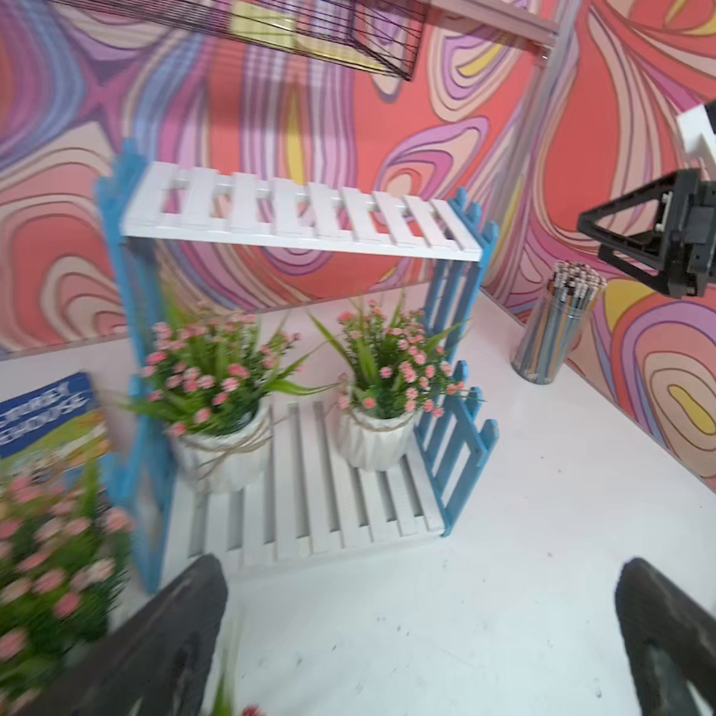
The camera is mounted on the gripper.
### The rack at (188, 523) right of the gripper?
A) No
B) Yes
A) No

### Would the hand remain short of the rack at (188, 523) following a 0.1 meters forward move along its axis?
A) No
B) Yes
B) Yes

